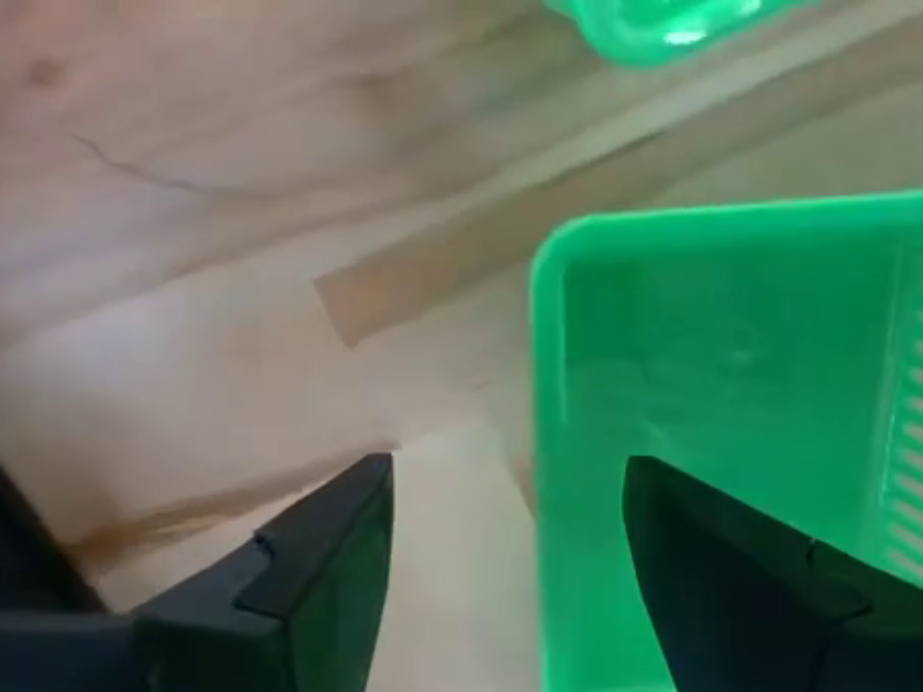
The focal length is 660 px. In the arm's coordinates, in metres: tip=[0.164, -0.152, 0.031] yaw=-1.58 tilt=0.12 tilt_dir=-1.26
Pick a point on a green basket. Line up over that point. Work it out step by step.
Green basket: pixel (838, 349)
Where the gripper would land: (477, 381)
Error right in the picture ≈ 0.094 m
Error up in the picture ≈ 0.005 m
Picture right, in the arm's axes = (cos(yaw), sin(yaw)) = (cos(-1.58), sin(-1.58)) = (-0.009, -1.000)
Picture up, in the arm's axes = (-sin(yaw), cos(yaw)) = (1.000, -0.009)
Move = error right * picture right + error up * picture up = 0.094 * (-0.009, -1.000) + 0.005 * (1.000, -0.009) = (0.004, -0.094) m
Goal = tip + move = (0.164, -0.152) + (0.004, -0.094) = (0.168, -0.246) m
Distance to move = sqrt(0.004^2 + (-0.094)^2) = 0.094 m
Already lined up (within 0.02 m)? 0.094 >= 0.02, so no
